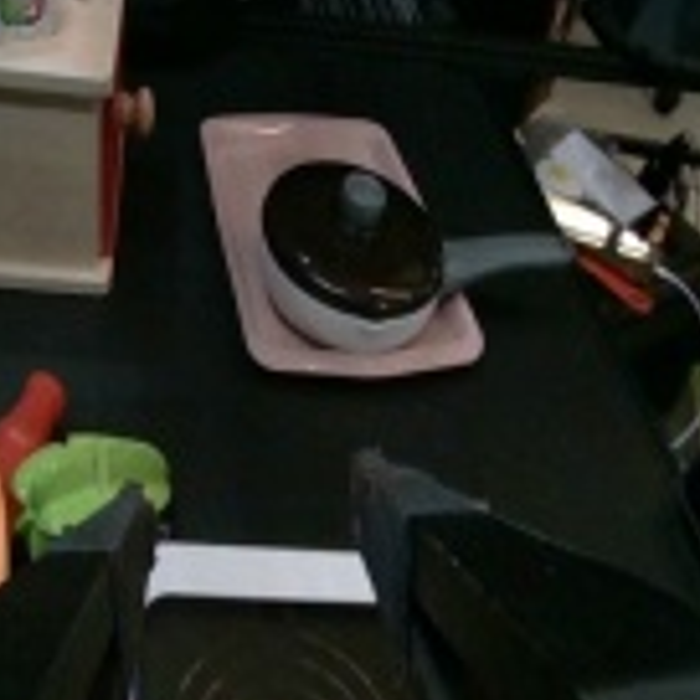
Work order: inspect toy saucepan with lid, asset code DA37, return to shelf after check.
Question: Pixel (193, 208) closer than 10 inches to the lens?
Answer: no

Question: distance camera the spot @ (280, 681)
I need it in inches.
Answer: 12.4 inches

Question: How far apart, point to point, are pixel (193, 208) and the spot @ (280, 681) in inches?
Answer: 9.7 inches

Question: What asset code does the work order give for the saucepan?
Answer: DA37

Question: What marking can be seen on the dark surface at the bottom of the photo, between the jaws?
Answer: It has faint curved lines, like parts of concentric circles.

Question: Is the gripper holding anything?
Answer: No, its jaws are open and nothing is gripped between them.

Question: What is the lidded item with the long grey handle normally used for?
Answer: Cooking food

